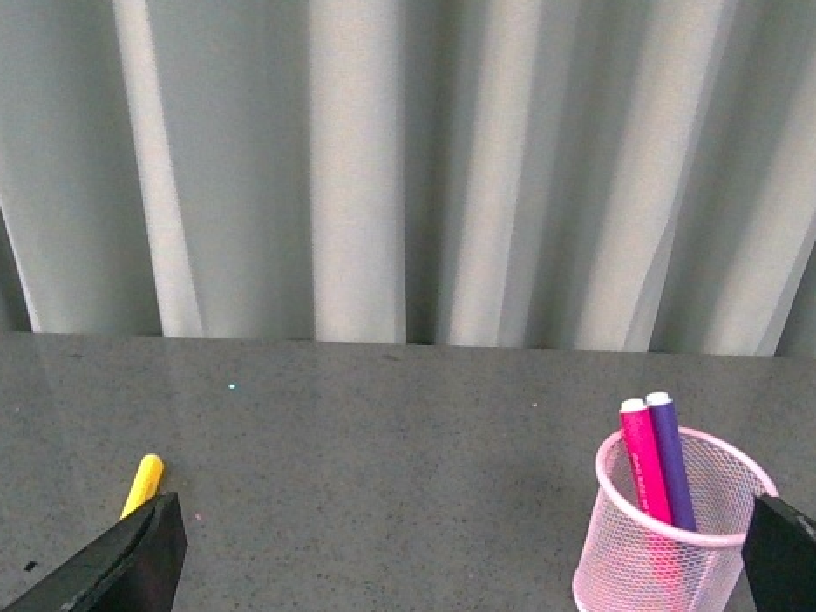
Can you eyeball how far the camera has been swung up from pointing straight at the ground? Around 65 deg.
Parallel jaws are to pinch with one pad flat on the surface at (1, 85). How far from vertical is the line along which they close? Around 86 deg.
